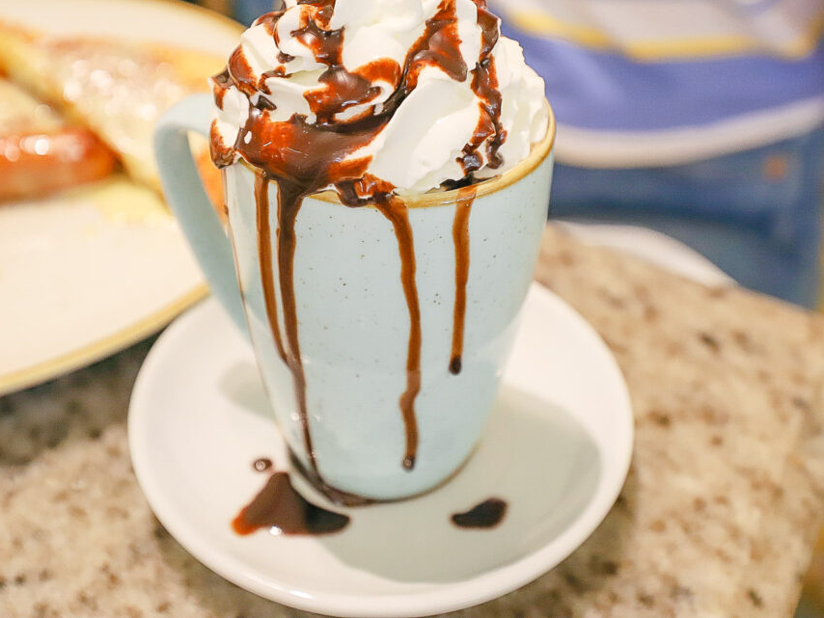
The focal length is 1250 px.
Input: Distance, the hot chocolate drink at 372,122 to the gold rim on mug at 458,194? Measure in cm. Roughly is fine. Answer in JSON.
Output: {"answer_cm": 3}
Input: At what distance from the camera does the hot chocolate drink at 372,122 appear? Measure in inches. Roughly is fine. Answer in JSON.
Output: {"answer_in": 13}
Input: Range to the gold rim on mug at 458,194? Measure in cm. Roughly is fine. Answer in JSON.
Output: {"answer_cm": 32}
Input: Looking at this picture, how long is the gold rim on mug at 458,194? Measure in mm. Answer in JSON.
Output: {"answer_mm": 82}
